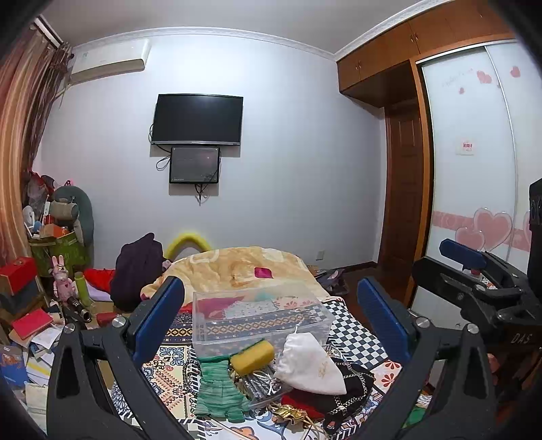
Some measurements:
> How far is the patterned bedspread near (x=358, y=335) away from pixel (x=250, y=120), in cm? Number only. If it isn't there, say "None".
173
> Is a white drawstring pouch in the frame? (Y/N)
Y
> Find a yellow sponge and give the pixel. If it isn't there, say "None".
(x=252, y=352)
